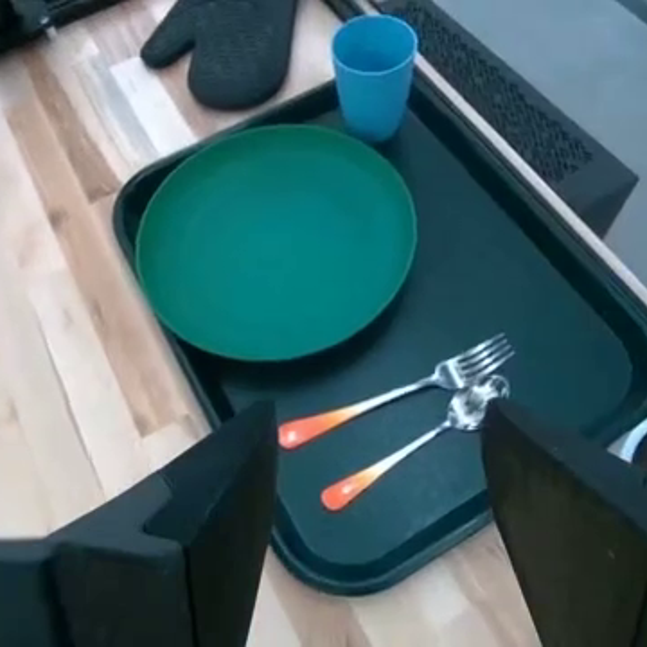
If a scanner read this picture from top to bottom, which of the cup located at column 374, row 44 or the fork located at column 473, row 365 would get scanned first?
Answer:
The cup
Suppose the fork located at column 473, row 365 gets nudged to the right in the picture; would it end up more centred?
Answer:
No
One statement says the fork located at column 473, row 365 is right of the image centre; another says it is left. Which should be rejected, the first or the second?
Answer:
The second
